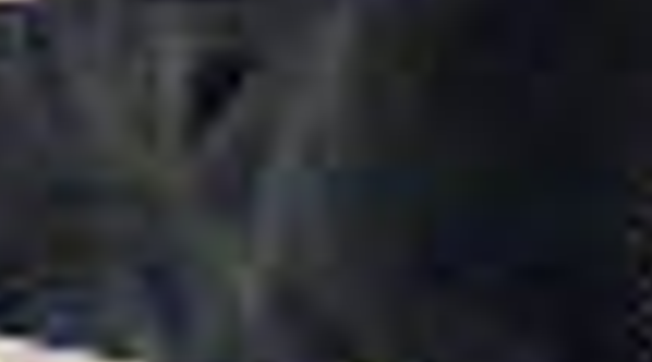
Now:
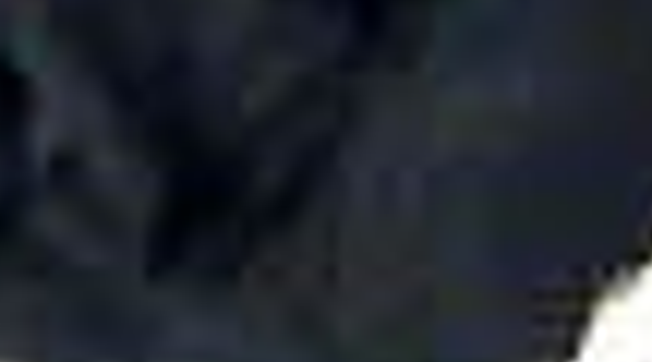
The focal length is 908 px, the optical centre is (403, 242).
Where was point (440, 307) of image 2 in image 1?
moved
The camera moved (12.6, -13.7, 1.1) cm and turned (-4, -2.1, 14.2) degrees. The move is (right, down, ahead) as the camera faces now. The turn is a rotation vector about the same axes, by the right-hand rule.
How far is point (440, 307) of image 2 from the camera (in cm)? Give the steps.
Match in image 1: it moved, so can't triangulate
Depth ~ 20.4 cm
